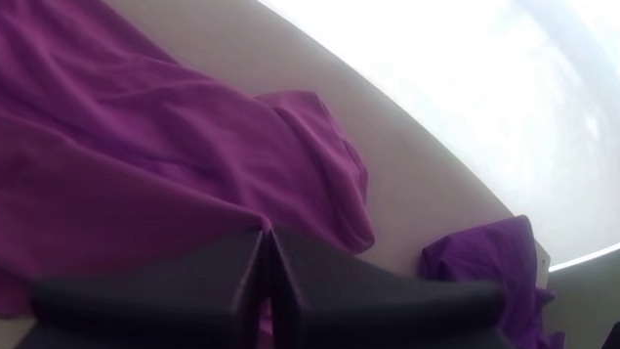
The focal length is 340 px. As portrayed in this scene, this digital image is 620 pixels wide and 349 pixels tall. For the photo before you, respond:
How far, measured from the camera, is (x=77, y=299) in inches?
1.34

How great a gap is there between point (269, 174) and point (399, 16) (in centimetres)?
38.3

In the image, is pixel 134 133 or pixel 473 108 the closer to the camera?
pixel 134 133

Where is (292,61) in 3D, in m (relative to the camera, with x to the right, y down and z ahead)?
(-0.017, -0.119, 0.340)

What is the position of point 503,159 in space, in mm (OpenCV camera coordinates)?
(348, -19, 529)

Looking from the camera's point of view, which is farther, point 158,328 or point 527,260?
point 527,260

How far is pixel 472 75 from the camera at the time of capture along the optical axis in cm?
48.3

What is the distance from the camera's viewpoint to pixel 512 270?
28.4 centimetres

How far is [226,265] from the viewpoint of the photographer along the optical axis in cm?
6.2

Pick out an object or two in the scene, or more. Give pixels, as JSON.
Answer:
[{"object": "t-shirt", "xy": [64, 156]}]

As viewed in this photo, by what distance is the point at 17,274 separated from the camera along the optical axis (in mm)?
150

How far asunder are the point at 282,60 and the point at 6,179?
0.925ft

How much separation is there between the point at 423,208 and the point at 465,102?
9.81 inches

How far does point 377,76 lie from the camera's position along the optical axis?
0.390 m

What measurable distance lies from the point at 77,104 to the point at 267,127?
0.159 meters

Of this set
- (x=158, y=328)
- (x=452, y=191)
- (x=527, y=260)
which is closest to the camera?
(x=158, y=328)

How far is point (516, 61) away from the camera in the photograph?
42.3cm

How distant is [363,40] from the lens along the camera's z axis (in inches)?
15.94
